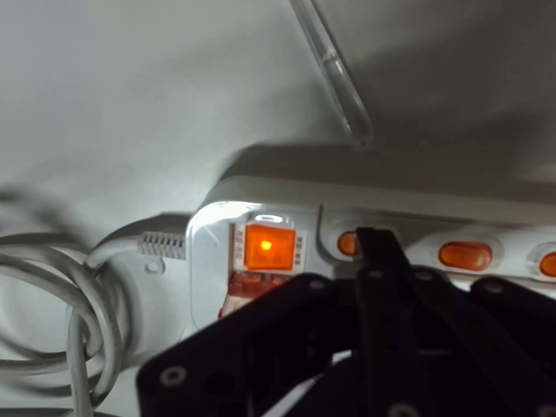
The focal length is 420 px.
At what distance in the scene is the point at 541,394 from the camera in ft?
0.233

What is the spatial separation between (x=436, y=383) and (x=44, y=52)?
0.205 metres

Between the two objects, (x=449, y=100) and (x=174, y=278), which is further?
(x=174, y=278)

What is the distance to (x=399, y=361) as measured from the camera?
8.2cm

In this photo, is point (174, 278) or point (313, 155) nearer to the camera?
point (313, 155)

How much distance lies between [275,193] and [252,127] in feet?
0.123

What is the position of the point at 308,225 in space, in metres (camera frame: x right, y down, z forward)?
(0.013, 0.007, 0.176)

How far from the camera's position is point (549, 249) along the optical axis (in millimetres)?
169

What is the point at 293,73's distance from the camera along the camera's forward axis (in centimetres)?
18.8

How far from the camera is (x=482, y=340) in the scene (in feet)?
0.293

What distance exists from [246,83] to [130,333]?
15.6cm

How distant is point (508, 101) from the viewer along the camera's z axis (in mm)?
183

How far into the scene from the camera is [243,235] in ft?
0.591

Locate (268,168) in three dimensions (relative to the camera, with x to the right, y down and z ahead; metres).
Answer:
(-0.004, -0.019, 0.206)

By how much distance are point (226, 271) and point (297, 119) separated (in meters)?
0.076

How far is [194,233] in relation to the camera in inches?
7.06

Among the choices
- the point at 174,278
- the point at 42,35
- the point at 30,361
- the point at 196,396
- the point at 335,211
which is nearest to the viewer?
the point at 196,396

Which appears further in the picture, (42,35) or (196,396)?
(42,35)

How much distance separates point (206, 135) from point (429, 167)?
4.18 inches

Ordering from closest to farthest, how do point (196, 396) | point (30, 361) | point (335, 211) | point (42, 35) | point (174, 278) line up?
1. point (196, 396)
2. point (335, 211)
3. point (42, 35)
4. point (174, 278)
5. point (30, 361)

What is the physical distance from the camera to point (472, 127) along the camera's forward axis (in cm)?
18.9

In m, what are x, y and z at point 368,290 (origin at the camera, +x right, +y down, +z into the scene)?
(0.025, 0.023, 0.117)

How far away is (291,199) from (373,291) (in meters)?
0.069
